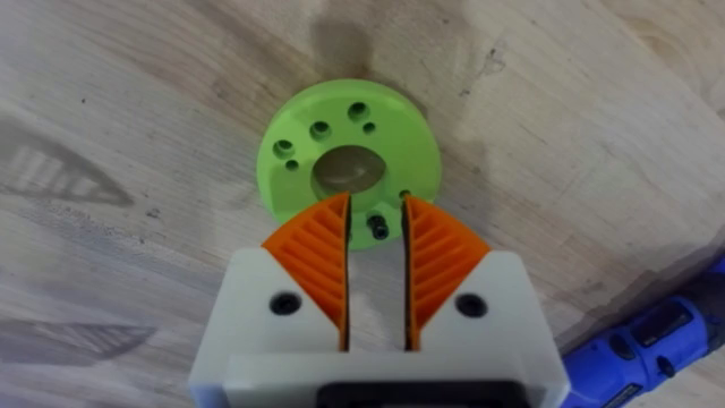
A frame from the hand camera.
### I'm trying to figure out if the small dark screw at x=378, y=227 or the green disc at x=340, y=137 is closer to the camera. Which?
It looks like the green disc is nearer.

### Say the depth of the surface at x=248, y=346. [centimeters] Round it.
The surface at x=248, y=346 sits about 10 cm away.

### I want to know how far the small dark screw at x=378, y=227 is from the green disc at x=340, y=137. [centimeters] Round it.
6 cm or so.

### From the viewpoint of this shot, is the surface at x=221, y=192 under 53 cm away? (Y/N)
Y.

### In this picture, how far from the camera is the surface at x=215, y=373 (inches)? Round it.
4 in, roughly.

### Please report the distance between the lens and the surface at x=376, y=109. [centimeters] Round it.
Close to 18 cm.

